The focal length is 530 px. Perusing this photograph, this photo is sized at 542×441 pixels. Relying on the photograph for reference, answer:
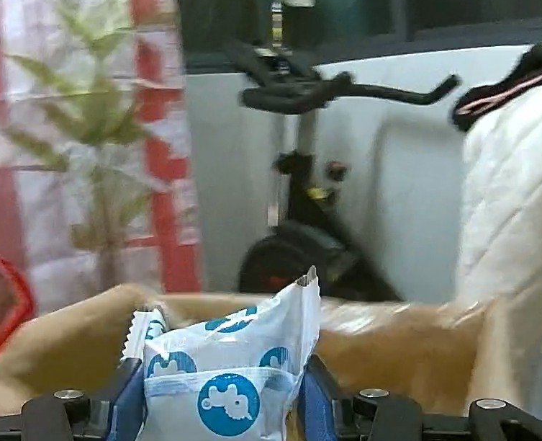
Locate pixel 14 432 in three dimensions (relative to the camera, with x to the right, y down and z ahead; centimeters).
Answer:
(-4.4, 3.6, 8.0)

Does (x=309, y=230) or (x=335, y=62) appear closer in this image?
(x=309, y=230)

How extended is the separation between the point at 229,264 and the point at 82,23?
90.2 centimetres

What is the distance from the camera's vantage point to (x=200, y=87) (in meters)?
1.675

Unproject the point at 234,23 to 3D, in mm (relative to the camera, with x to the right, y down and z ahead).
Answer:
(-125, -719, 1874)

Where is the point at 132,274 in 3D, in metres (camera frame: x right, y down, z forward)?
(-0.317, 0.122, 1.200)

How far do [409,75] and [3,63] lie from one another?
1030 mm

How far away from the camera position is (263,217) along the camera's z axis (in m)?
1.647

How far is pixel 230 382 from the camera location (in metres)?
0.116

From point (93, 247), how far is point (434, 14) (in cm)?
119.5

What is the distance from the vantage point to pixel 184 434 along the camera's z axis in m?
0.117

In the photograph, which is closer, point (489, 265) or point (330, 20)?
point (489, 265)

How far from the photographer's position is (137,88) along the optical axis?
1162 mm

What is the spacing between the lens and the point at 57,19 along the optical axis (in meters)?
1.022

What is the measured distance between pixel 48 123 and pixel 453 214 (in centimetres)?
101.9

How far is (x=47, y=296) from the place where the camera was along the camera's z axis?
3.534 ft

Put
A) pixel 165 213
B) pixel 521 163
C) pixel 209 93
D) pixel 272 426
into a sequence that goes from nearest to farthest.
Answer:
pixel 272 426
pixel 521 163
pixel 165 213
pixel 209 93

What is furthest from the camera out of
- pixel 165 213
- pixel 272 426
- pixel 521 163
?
pixel 165 213

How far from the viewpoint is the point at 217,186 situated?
5.586ft

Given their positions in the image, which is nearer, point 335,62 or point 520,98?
point 520,98

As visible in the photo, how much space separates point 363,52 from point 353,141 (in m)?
0.305

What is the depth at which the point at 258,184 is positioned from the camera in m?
1.645

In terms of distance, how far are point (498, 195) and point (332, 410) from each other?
0.760 m
